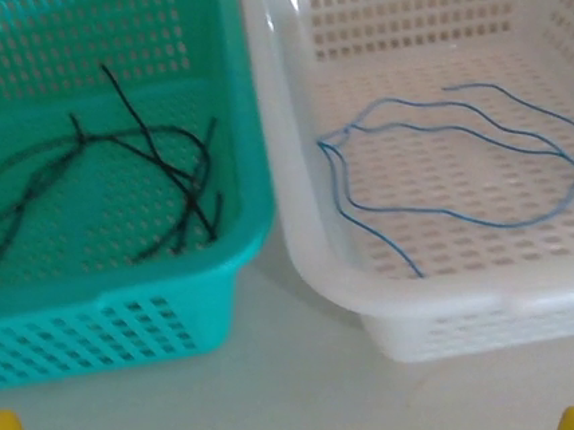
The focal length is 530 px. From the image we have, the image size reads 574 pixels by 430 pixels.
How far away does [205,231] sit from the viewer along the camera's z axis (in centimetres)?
33.2

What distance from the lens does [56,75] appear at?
455 millimetres

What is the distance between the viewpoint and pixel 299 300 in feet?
0.95

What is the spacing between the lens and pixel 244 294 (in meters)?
0.30

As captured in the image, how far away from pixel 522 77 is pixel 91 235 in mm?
340

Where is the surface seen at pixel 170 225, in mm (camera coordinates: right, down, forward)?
(-75, 7, 341)

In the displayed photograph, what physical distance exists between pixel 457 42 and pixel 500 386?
0.30 meters

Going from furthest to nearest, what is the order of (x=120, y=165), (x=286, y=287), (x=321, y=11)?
(x=321, y=11), (x=120, y=165), (x=286, y=287)

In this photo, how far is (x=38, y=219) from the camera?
0.36 metres

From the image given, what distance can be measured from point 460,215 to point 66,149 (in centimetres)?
30.0

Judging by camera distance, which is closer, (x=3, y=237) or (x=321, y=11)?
(x=3, y=237)

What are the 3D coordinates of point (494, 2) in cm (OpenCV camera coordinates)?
(16.8, -17.2, 43.5)

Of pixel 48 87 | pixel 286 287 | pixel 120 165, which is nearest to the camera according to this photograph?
pixel 286 287

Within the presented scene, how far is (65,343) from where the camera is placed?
0.22 meters

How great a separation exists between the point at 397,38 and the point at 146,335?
1.071 ft

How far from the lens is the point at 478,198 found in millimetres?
325

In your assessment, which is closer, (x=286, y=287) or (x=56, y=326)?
(x=56, y=326)

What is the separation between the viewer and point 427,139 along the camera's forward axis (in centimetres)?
37.1

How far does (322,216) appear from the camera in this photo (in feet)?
0.64

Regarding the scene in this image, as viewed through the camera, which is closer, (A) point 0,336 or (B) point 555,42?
(A) point 0,336

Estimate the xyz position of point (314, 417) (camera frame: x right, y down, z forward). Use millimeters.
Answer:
(13, 95, 242)

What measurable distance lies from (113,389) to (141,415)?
0.076 feet

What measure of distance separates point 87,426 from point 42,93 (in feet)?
1.04
